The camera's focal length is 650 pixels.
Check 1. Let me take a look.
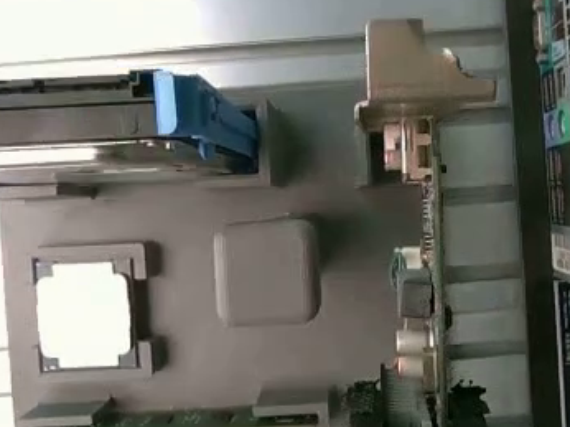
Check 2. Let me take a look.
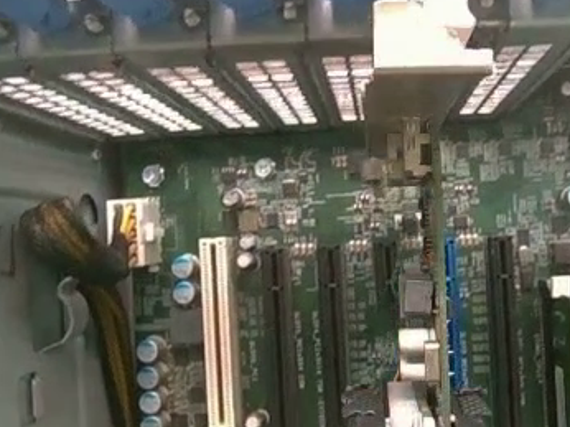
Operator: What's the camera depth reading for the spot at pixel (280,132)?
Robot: about 24.5 cm
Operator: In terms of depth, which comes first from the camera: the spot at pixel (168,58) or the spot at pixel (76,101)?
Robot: the spot at pixel (168,58)
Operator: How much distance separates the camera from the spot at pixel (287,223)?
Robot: about 24.3 cm
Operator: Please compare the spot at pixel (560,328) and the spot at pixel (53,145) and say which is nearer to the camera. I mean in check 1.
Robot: the spot at pixel (53,145)
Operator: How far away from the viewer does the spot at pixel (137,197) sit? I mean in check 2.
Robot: about 25.2 cm
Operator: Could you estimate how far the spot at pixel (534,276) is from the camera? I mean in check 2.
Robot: about 22.9 cm
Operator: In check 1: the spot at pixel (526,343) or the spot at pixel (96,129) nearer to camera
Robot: the spot at pixel (96,129)
